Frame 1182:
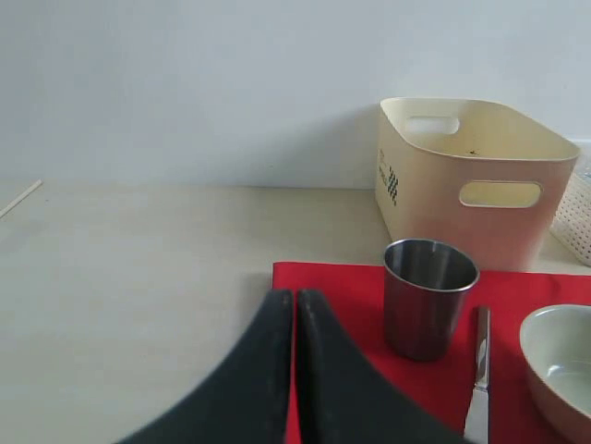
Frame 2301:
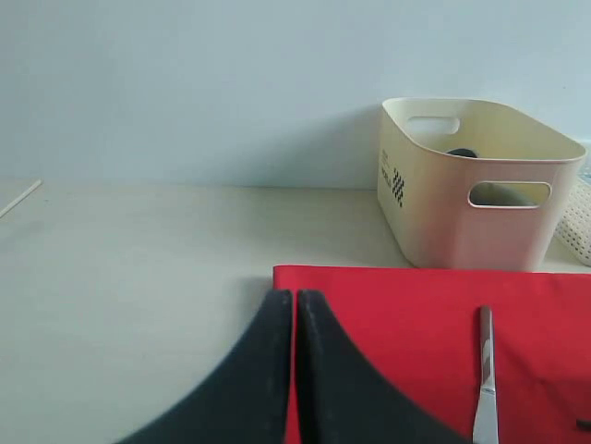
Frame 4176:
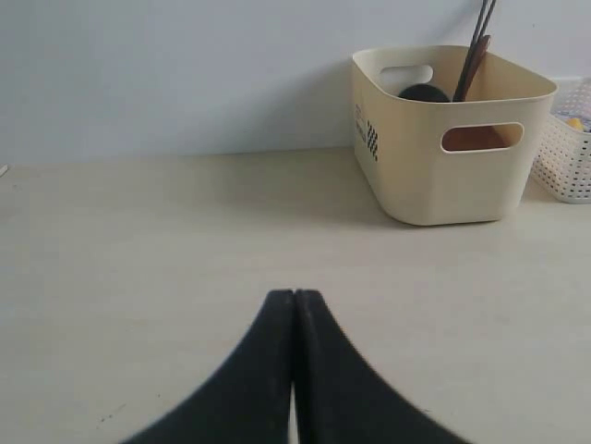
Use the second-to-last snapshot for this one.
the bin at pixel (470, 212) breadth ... 23.9 cm
